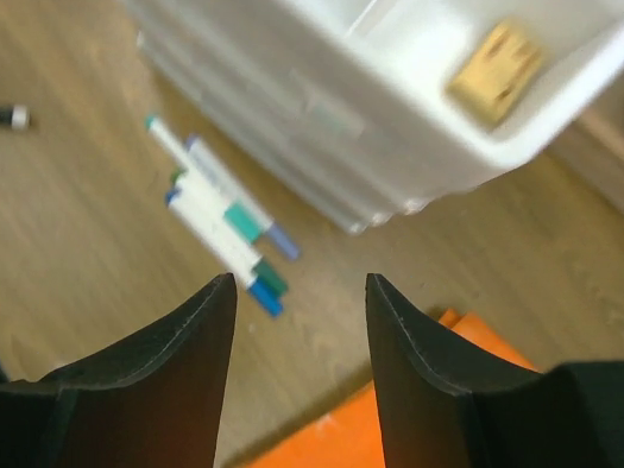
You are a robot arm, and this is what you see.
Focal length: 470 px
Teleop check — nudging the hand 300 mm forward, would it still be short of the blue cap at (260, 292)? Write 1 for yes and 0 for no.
0
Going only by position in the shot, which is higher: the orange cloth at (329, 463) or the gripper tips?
The gripper tips
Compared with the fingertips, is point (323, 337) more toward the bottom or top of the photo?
Bottom
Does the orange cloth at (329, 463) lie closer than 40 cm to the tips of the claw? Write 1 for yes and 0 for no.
1
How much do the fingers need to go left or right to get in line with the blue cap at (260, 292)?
Left: 0.04 m
